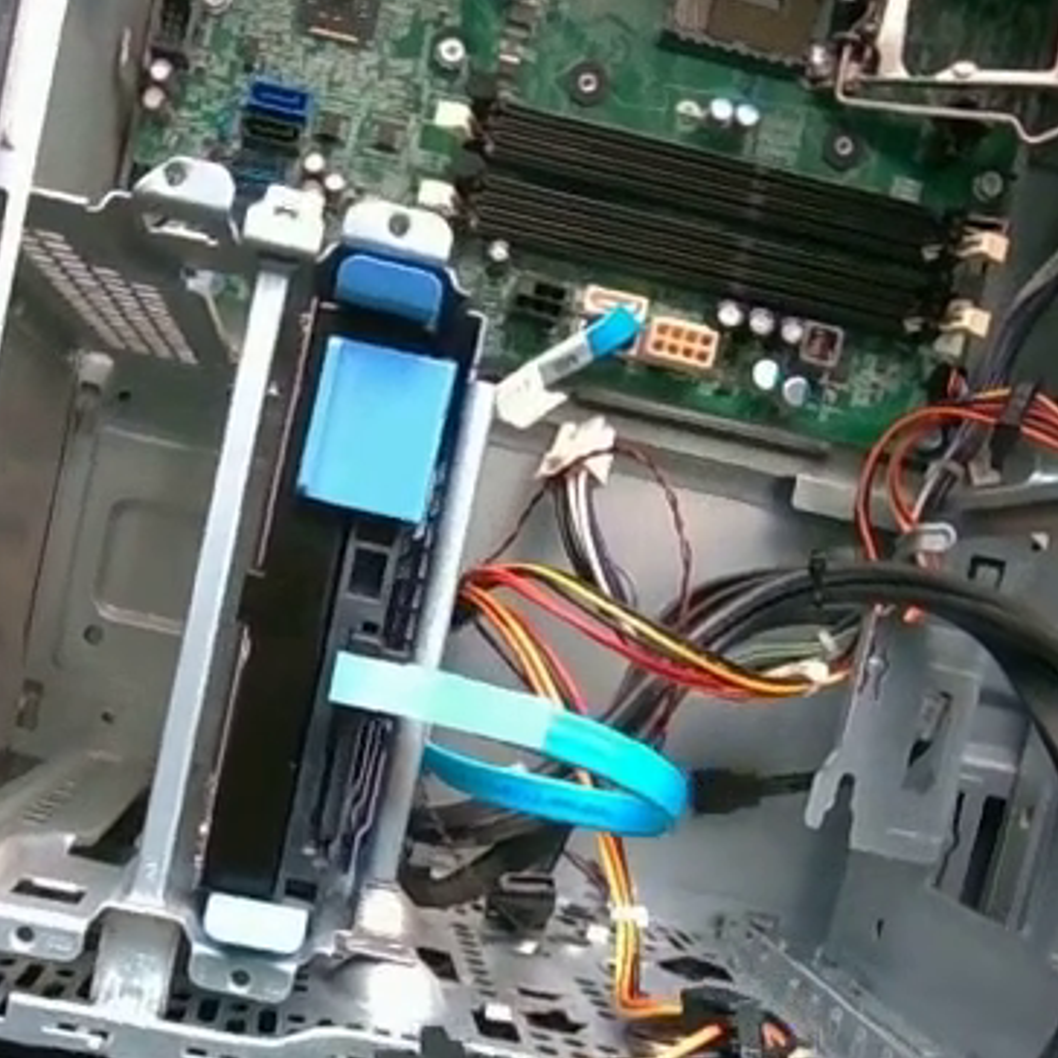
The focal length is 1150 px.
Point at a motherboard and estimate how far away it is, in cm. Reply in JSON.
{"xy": [620, 120], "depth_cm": 31.8}
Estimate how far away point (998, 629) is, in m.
0.258
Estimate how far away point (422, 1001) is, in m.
0.219
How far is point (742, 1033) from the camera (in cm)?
17.0
